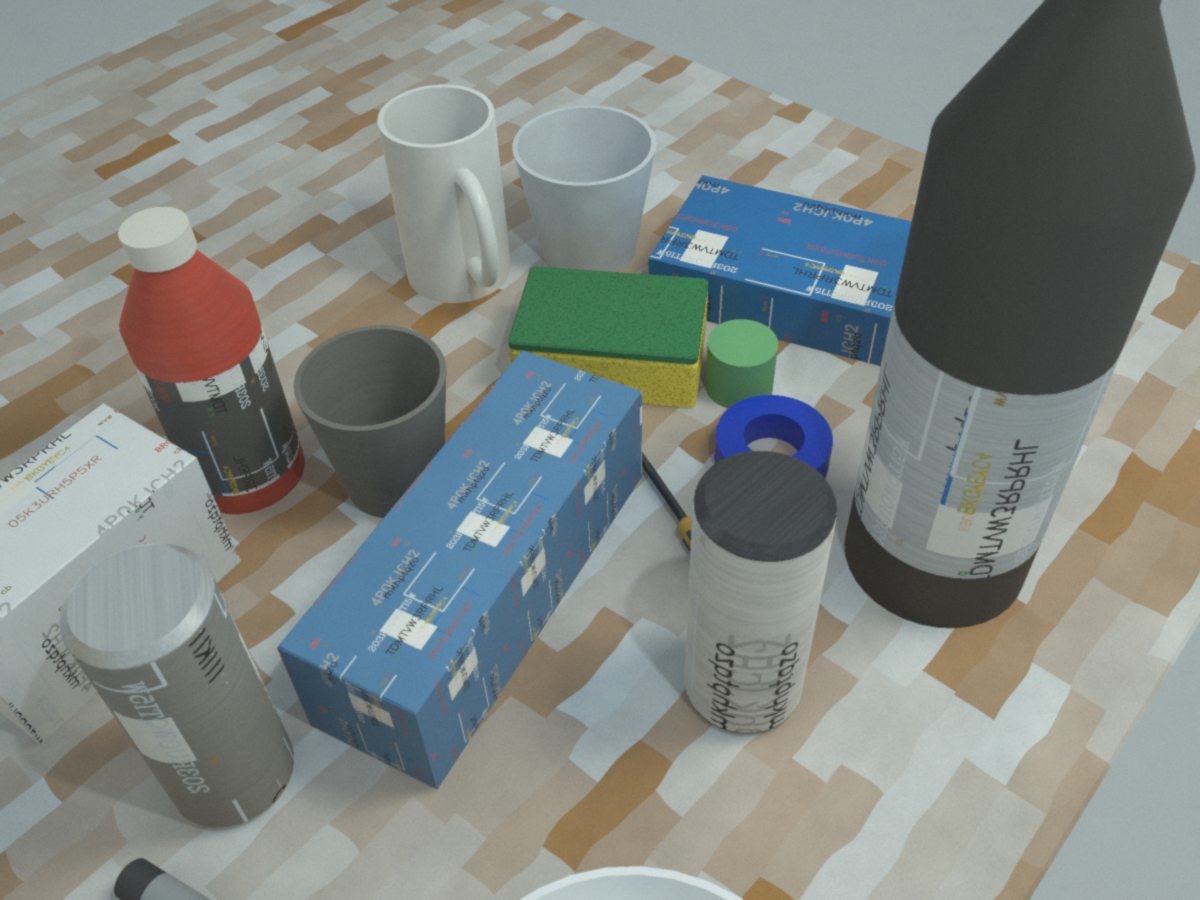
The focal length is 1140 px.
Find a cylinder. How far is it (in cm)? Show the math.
Pixel: (740, 361)
Edge pixels: (739, 400), (744, 320)
Size in pixels = √((744 − 739)² + (400 − 320)²) = 80 px
Physical size ≈ 4.5 cm
Depth = focal length × physical size ÷ size in pixels = 1140 × 4.5 ÷ 80 = 64.1 cm
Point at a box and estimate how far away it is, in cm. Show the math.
Pixel: (467, 567)
Edge pixels: (342, 741), (584, 372)
Size in pixels = √((584 − 342)² + (741 − 372)²) = 441 px
Physical size ≈ 20.7 cm
Depth = focal length × physical size ÷ size in pixels = 1140 × 20.7 ÷ 441 = 53.5 cm
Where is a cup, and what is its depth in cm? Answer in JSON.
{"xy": [374, 394], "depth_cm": 59.9}
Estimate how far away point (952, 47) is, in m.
2.47
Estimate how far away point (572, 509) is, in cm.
52.4
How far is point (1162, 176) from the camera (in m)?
0.37
